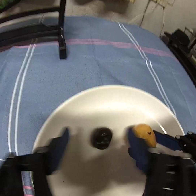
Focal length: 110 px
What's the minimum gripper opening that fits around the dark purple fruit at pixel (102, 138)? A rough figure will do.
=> 30 millimeters
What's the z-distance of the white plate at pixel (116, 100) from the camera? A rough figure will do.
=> 178 millimeters
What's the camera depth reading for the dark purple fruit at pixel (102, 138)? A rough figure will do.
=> 150 millimeters
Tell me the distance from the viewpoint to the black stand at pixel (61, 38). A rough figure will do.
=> 222 millimeters
